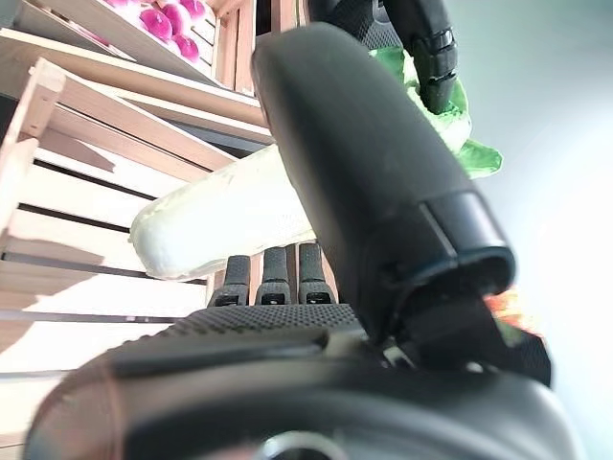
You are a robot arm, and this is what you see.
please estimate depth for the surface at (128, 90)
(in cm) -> Around 47.5 cm.
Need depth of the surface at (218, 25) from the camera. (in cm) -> About 81.5 cm from the camera.
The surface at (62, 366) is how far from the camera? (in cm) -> Around 37.9 cm.
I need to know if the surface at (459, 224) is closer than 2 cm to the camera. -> no
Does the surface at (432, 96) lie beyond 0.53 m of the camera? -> no
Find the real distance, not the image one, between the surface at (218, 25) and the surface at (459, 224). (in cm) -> Just about 98.2 cm.
